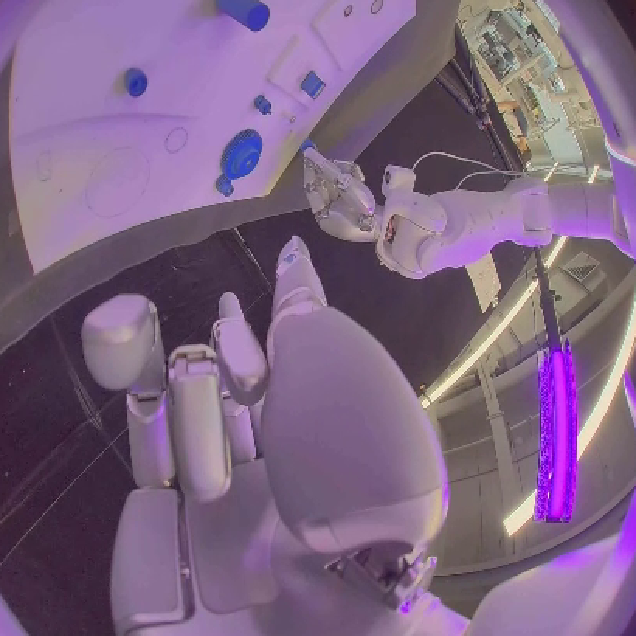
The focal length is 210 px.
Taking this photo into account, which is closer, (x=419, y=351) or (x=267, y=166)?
(x=267, y=166)

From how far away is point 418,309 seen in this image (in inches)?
43.12

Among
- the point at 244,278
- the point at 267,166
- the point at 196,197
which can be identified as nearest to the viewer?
the point at 196,197

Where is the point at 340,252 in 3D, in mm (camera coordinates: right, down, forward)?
(116, -267, 1046)

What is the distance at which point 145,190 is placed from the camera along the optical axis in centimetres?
15.1

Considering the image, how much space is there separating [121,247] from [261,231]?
0.83 m

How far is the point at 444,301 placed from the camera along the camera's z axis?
1.09 m

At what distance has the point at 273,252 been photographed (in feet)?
3.17

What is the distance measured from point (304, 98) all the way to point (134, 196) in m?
0.23

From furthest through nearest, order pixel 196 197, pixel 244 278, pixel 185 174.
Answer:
pixel 244 278 → pixel 196 197 → pixel 185 174

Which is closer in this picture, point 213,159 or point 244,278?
point 213,159

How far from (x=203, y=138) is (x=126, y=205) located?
98 millimetres

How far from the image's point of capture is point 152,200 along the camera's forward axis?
0.17 metres

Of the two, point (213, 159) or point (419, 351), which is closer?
point (213, 159)

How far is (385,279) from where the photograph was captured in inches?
42.21

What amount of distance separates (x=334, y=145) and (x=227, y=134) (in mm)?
345

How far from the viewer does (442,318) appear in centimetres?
110.3

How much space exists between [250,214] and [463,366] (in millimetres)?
2508

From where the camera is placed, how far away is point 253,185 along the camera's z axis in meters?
0.34

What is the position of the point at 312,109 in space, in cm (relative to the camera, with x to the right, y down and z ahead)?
(-0.1, -26.4, 27.2)

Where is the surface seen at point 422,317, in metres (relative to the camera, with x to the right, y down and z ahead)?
(0.586, -0.008, 1.102)

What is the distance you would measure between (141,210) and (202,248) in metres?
0.63

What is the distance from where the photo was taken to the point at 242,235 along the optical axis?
0.90 metres
